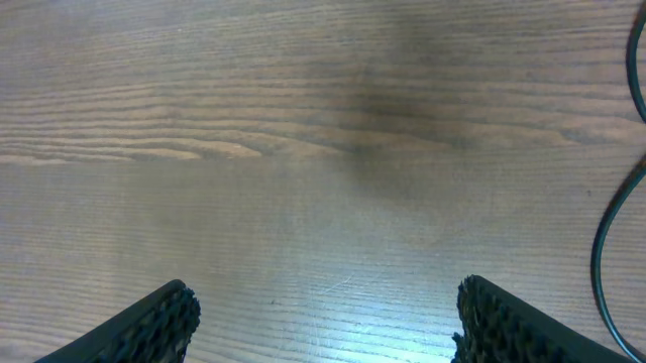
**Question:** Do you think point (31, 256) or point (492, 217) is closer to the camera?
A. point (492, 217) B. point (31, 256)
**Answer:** A.

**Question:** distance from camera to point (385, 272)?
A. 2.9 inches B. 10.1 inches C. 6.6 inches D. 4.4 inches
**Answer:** B.

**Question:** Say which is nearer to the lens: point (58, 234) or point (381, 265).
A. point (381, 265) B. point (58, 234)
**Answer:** A.

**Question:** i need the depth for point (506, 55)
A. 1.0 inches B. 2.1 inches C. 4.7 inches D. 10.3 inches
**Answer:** D.

